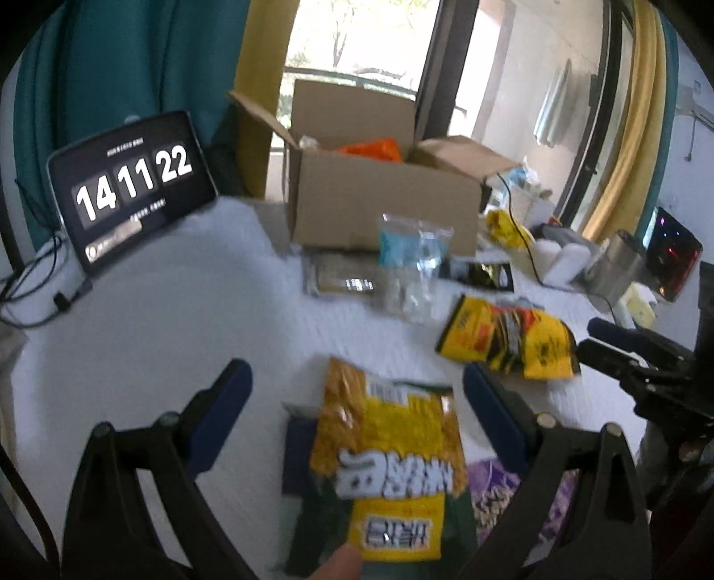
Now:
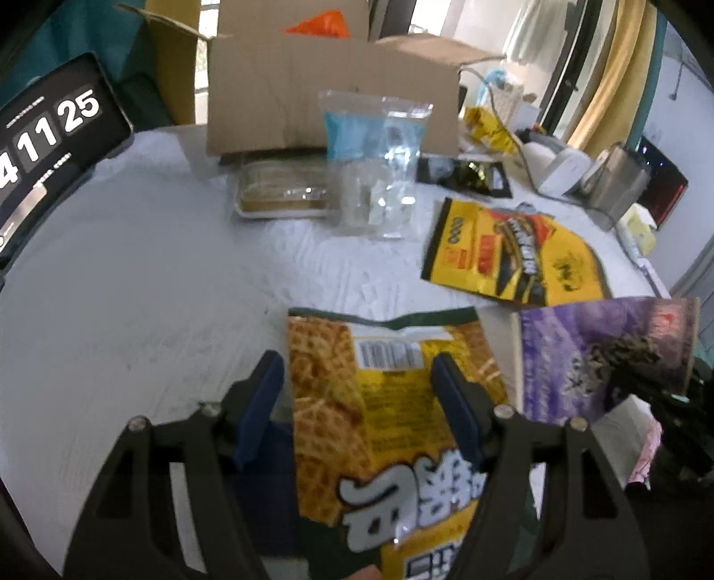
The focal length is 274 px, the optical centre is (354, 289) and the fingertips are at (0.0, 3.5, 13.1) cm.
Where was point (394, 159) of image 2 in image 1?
[423, 268]
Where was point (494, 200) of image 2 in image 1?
[499, 294]
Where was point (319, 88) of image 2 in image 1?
[378, 209]
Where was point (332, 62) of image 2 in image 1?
[387, 182]
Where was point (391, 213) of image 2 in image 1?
[418, 306]
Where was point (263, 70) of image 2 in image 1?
[338, 185]
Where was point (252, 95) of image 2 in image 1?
[329, 204]
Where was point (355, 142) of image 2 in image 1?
[399, 255]
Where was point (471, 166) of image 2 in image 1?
[483, 268]
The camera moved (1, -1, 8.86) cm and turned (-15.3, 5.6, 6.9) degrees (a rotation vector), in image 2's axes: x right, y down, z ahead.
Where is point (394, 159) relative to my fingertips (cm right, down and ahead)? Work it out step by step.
Same point in image 1: (423, 268)
Lens distortion: too large to triangulate
Estimated depth: about 16.6 cm
Right of the camera: about 2.6 cm
Down from the camera: about -8.6 cm
From the fingertips = (right, down, depth) - fingertips = (2.6, -8.6, 16.6) - (0.0, 3.5, 13.1) = (2.6, -12.1, 3.5) cm
Between the fingers? no
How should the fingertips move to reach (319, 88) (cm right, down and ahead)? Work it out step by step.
Same point in image 1: (378, 209)
Lens distortion: too large to triangulate
Estimated depth: about 18.2 cm
Right of the camera: about -2.9 cm
Down from the camera: about -16.8 cm
From the fingertips = (right, down, depth) - fingertips = (-2.9, -16.8, 18.2) - (0.0, 3.5, 13.1) = (-2.9, -20.3, 5.1) cm
Between the fingers? no
